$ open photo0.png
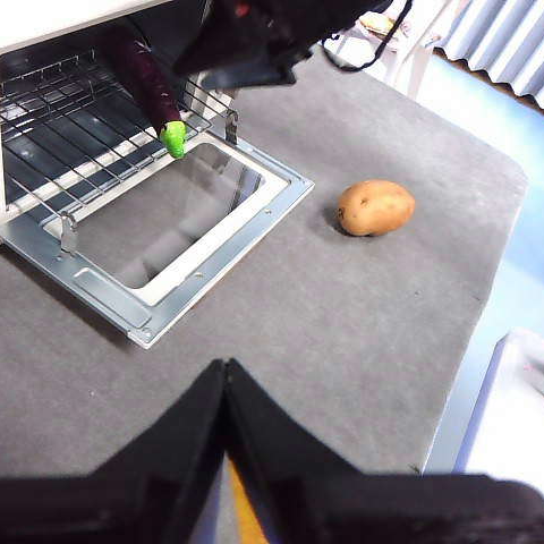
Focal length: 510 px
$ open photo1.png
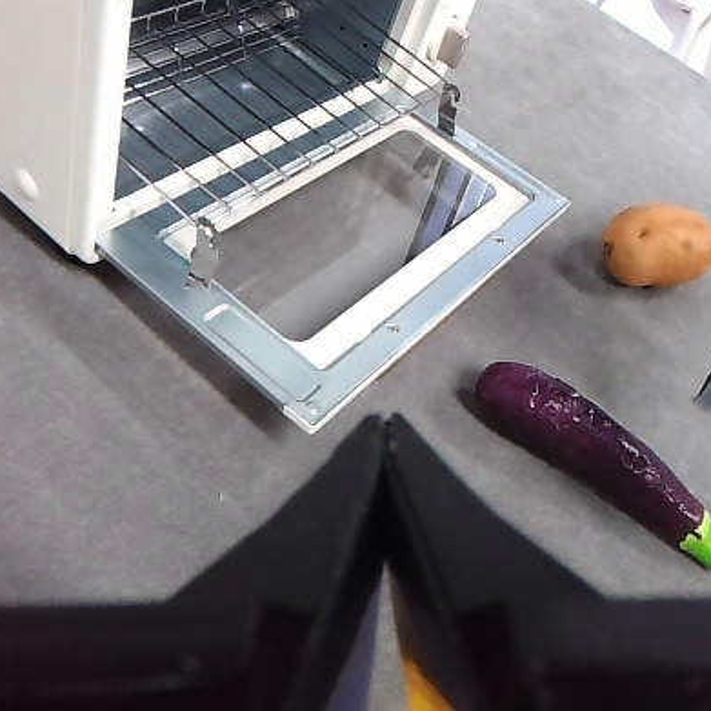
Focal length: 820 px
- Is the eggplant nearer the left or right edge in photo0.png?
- left
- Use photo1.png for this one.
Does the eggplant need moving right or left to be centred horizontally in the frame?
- left
